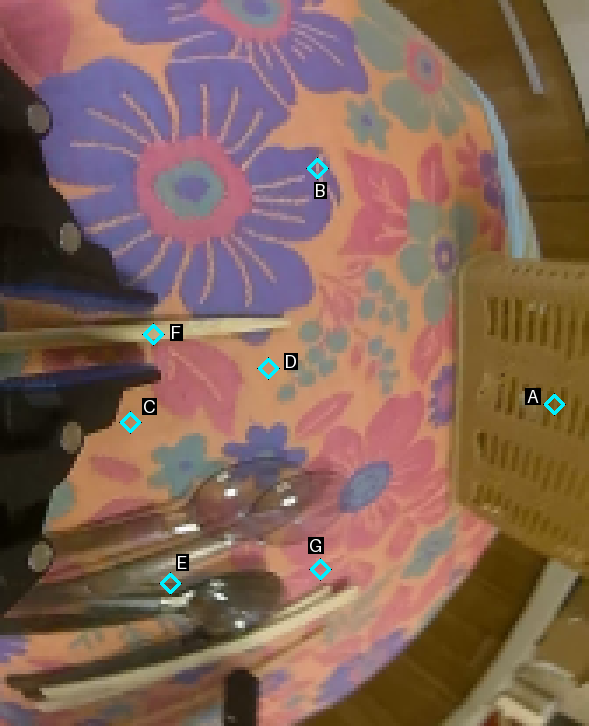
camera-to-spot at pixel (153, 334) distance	12.7 cm
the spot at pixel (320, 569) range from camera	20.8 cm
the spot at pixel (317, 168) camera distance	14.9 cm
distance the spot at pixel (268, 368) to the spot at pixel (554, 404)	15.8 cm
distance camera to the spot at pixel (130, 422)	13.1 cm
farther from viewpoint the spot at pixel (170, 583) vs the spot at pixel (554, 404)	The spot at pixel (554, 404)
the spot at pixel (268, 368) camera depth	15.7 cm
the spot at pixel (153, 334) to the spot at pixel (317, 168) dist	9.5 cm
